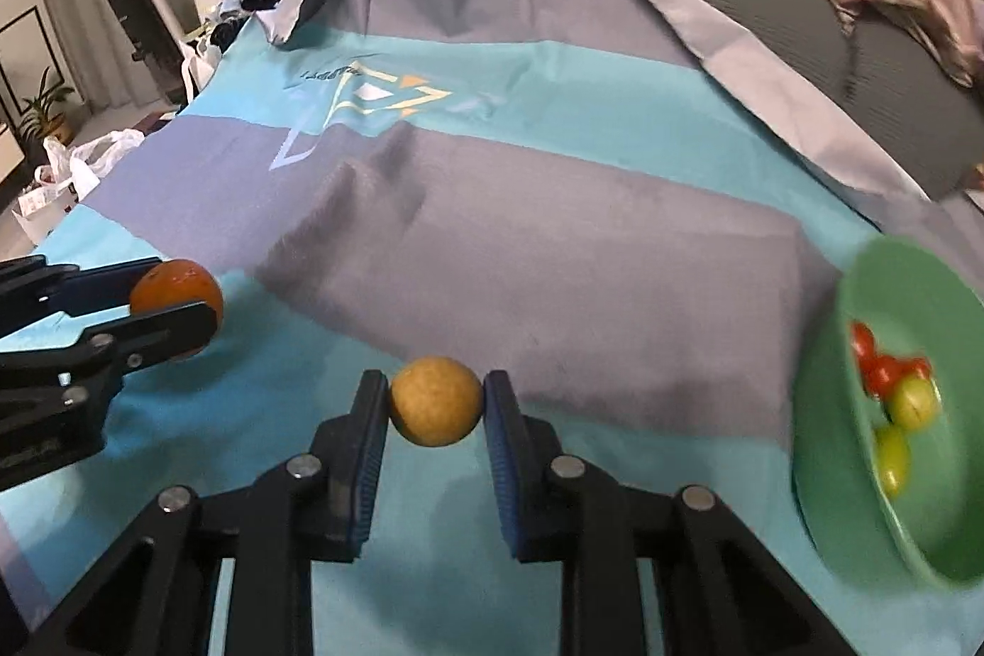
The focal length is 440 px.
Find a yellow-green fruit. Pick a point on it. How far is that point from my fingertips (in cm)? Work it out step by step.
Where the fingertips would meet: pixel (443, 395), depth: about 12.9 cm
Yellow-green fruit: pixel (435, 395), depth: about 10.7 cm
Forward = object depth - fingertip depth = 10.7 - 12.9 = -2.2 cm
Right of the fingertips: about -0.2 cm
Down from the fingertips: about -0.6 cm
Total distance = sqrt(forward^2 + right^2 + down^2) = sqrt((-2.2)^2 + (-0.2)^2 + (-0.6)^2) = 2.3 cm
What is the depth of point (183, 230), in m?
0.299
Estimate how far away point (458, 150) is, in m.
0.297
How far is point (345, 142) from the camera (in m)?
0.323
